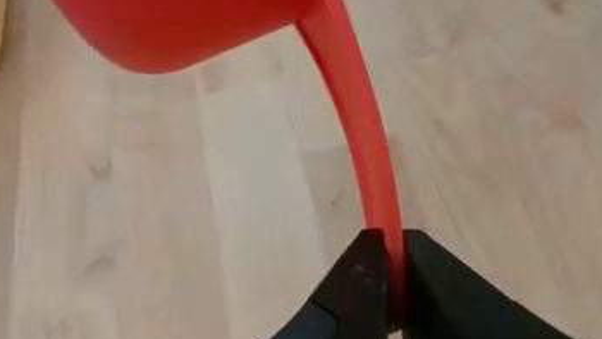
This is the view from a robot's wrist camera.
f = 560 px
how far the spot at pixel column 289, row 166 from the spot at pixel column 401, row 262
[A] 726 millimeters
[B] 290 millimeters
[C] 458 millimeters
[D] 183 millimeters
[D]
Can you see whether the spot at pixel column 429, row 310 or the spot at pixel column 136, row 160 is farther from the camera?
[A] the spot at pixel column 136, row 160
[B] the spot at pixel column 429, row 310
[A]
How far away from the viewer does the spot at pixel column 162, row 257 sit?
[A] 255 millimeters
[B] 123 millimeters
[A]
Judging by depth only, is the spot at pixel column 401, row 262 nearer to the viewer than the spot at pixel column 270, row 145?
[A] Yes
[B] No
[A]
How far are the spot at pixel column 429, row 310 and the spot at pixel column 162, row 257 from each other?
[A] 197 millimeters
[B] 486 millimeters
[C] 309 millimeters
[A]
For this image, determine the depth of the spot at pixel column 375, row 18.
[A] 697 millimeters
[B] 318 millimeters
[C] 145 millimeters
[B]
